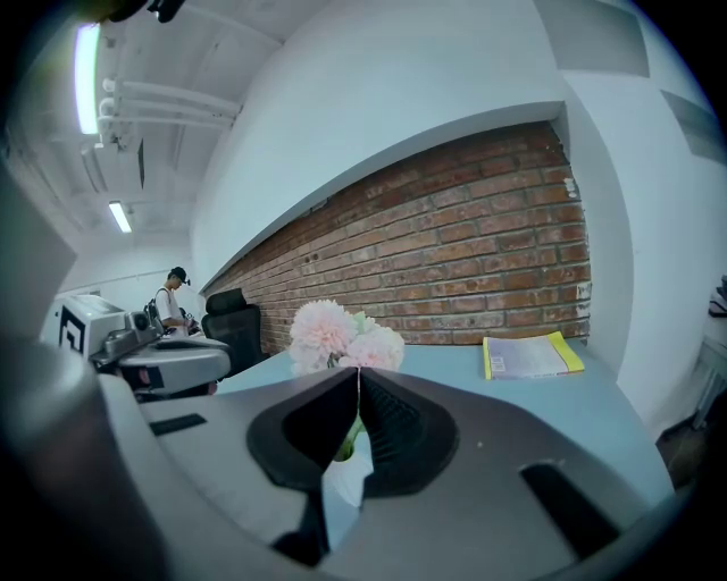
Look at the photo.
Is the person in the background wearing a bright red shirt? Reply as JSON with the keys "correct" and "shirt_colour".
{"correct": false, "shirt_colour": "white"}
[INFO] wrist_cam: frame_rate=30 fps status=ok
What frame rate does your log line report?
30 fps
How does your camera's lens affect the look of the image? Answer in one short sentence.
The wide fisheye lens bends straight lines and leaves the corners dark.
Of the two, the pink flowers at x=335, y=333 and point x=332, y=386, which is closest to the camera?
point x=332, y=386
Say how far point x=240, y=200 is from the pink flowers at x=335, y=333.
approximately 139.1 cm
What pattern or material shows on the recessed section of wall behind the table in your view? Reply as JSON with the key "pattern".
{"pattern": "exposed brick"}
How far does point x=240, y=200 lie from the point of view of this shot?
approximately 102.1 cm
